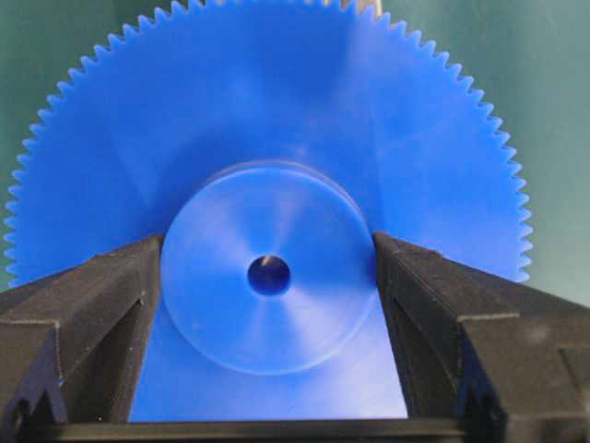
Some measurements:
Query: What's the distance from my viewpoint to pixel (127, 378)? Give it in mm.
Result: 136 mm
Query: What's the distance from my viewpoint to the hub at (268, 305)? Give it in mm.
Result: 166 mm
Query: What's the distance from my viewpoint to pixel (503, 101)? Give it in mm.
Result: 238 mm
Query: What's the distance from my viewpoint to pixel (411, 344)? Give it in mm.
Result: 134 mm
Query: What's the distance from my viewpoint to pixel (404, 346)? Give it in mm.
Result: 135 mm
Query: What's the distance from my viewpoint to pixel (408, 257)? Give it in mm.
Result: 133 mm
